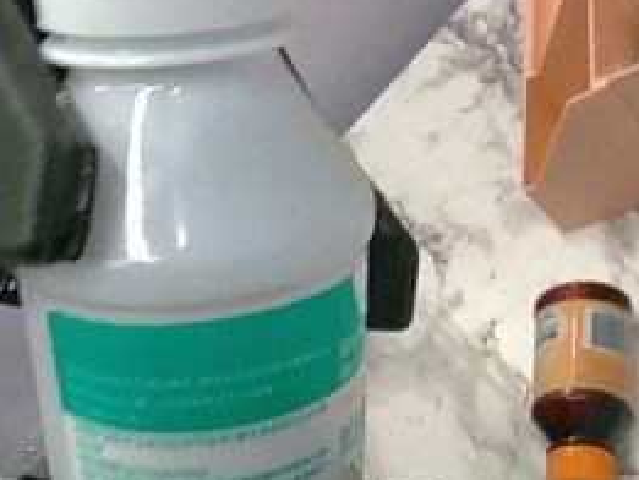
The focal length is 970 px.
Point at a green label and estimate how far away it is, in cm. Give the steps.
Pixel: (238, 371)
Edges: (60, 379), (362, 346)
Apparent size = √((362 − 60)² + (379 − 346)²) = 304 px
Actual size ≈ 3.5 cm
Distance from the camera = focal length × actual size ÷ apparent size = 970 × 3.5 ÷ 304 = 11.2 cm
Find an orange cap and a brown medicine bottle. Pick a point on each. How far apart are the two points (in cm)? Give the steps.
Orange cap: pixel (581, 473), depth ≈ 41.8 cm
Brown medicine bottle: pixel (581, 378), depth ≈ 43.0 cm
Difference in the image plane ≈ 4.2 cm
Depth difference = 43.0 − 41.8 = 1.2 cm
Total distance = √(difference in the image plane² + depth difference²) = √(4.2² + 1.2²) = 4.4 cm
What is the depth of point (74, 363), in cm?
10.8
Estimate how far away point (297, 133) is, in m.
0.103
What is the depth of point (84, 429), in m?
0.112
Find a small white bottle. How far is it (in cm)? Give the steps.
Pixel: (201, 341)
Edges: (55, 266), (363, 269)
Apparent size = √((363 − 55)² + (269 − 266)²) = 308 px
Actual size ≈ 3.5 cm
Distance from the camera = focal length × actual size ÷ apparent size = 970 × 3.5 ÷ 308 = 11.0 cm
